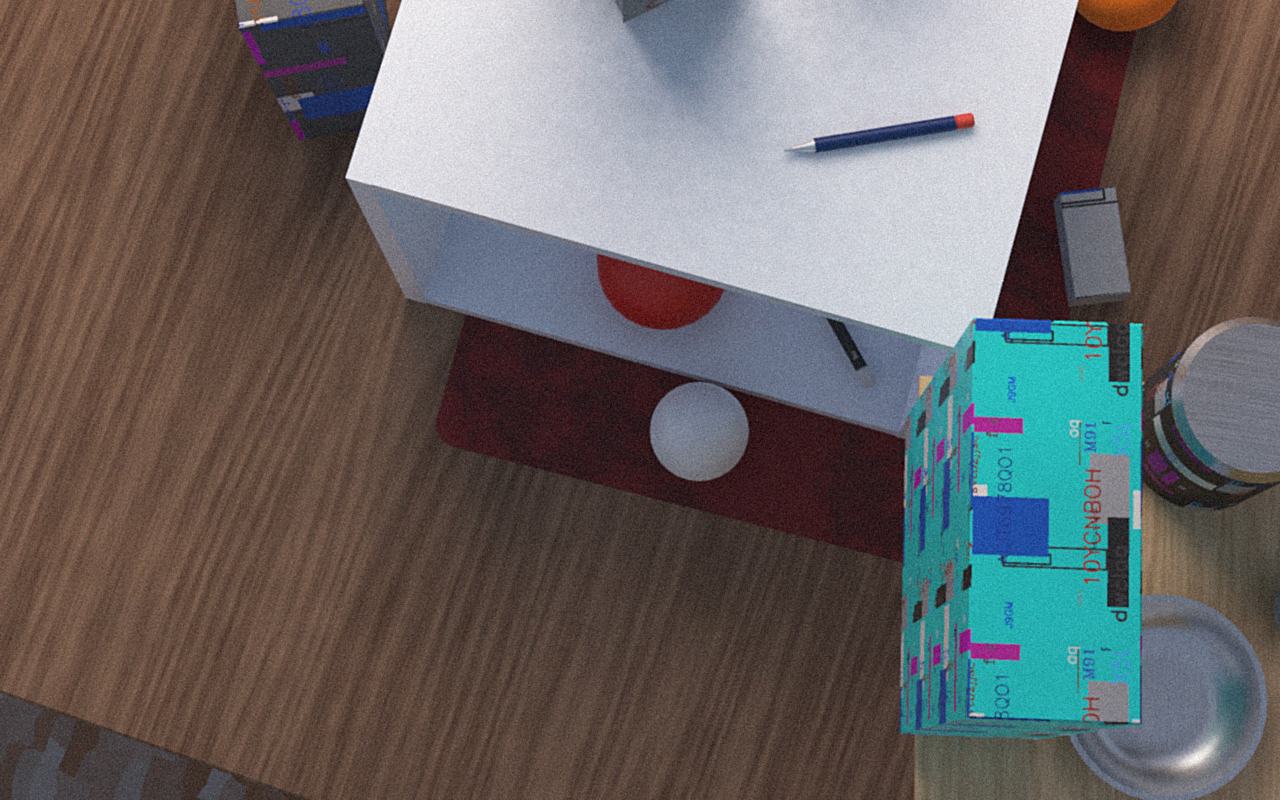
Prompt: Could you check which is nearer to the camera, the pen at (886, 133) or the ball at (699, 431)?
Response: The pen

Prompt: Between the can at (1215, 417) and the box at (1092, 246), which is nearer the lens?
Response: The can

Prompt: How far does pixel (633, 350) lie from the point of view of this shot?
Response: 4.6 ft

Prompt: Guess how far pixel (341, 190) is from the lens.
Response: 4.7 ft

Prompt: If I'm looking through this camera, how far away is pixel (1029, 225)?
Response: 4.7 ft

Prompt: Taking pixel (1223, 747) as the reference, how far behind it is pixel (2, 688) in depth?
Response: 1.0 ft

Prompt: How far is pixel (341, 190) from the pen at (886, 133)?
Response: 1.4 ft

